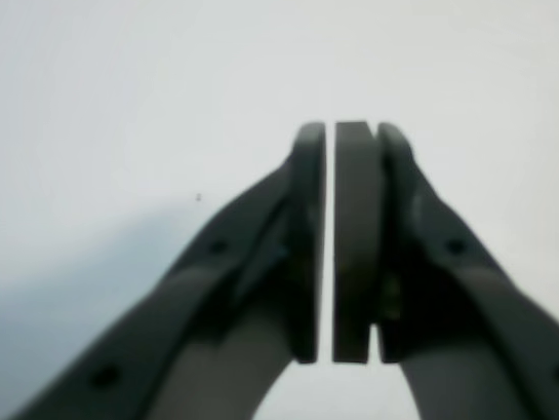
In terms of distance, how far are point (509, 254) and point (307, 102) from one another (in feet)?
0.294

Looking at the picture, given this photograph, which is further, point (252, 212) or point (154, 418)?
point (252, 212)

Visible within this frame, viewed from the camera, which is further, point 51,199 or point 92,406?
point 51,199

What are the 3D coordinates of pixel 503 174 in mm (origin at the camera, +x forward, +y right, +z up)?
(182, 76, 12)

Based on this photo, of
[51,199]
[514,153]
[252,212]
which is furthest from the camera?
[51,199]

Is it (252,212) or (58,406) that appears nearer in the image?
(58,406)

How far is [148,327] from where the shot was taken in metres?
0.072

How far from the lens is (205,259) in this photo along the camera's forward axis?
0.084m

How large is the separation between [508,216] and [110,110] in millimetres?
159

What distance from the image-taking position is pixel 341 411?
0.720 feet

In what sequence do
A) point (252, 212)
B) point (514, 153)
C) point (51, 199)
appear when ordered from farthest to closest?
point (51, 199), point (514, 153), point (252, 212)

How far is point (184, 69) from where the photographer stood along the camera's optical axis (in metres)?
0.217

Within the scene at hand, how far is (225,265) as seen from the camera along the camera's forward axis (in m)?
0.082

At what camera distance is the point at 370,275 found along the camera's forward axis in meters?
0.093

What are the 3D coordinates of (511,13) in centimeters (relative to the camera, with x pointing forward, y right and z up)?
(17.3, 7.6, 6.4)

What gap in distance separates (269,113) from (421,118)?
2.21 inches

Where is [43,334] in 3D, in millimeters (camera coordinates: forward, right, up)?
(265, -104, -55)

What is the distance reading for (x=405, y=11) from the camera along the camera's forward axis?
0.184 metres

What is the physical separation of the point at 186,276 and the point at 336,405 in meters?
0.158

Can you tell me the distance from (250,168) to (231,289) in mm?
137

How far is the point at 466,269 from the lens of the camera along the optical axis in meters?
0.078

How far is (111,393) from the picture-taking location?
64 mm

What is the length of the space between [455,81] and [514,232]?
0.055 metres
